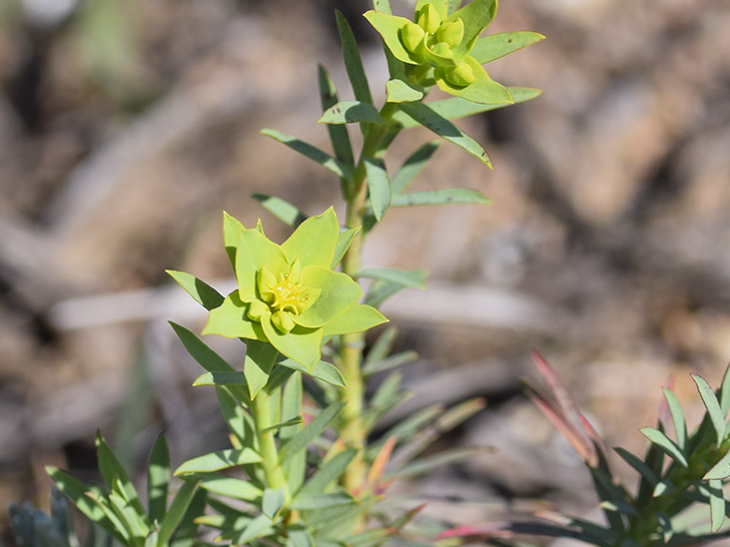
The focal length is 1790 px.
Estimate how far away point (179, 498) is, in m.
0.231
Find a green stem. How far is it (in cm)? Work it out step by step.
Location: (352, 271)
Edge pixels: (349, 491), (387, 103)
Size in the image = √((387 - 349)² + (491 - 103)²) = 390 px
Real size ≈ 5.3 cm
Distance = focal length × real size / size in the image = 1790 × 5.3 / 390 = 24.3 cm
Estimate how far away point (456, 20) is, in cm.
21.5
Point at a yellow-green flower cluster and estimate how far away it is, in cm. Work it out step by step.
Location: (290, 289)
Edge pixels: (175, 273), (384, 317)
Size in the image = √((384 - 175)² + (317 - 273)²) = 214 px
Real size ≈ 2.5 cm
Distance = focal length × real size / size in the image = 1790 × 2.5 / 214 = 20.9 cm
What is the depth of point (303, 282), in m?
0.210
